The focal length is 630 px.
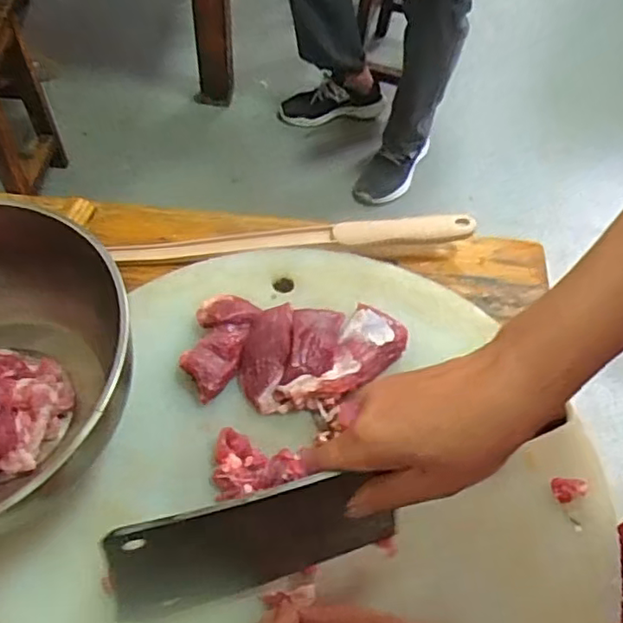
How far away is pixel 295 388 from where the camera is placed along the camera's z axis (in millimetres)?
445

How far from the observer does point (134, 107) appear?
1.765 m

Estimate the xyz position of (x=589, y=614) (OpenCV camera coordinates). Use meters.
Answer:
(0.172, 0.188, 0.386)

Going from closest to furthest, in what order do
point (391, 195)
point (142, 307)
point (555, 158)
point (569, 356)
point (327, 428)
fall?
point (569, 356)
point (327, 428)
point (142, 307)
point (391, 195)
point (555, 158)

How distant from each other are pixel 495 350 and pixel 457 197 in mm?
1508

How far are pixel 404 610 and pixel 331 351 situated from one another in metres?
0.181

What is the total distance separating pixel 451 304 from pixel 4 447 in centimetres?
34.6

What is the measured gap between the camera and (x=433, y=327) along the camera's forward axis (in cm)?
49.9

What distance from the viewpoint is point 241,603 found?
1.267 ft

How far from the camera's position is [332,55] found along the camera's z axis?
5.769 ft

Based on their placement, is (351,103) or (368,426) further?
(351,103)

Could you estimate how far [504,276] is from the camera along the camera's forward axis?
0.558 meters

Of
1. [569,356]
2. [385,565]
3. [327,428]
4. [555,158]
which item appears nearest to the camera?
[569,356]

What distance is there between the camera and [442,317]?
0.504 meters

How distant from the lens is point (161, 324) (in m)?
0.488

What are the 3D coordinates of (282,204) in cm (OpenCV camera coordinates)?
(-7.9, -28.6, 170.7)

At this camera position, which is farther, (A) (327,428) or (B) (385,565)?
(A) (327,428)

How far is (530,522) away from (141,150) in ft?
4.955

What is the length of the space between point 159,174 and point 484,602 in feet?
4.859

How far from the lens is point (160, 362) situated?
0.474 metres

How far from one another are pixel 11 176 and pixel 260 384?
134.9 centimetres

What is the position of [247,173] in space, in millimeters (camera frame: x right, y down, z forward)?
(-179, -382, 1769)

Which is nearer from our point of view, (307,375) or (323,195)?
(307,375)
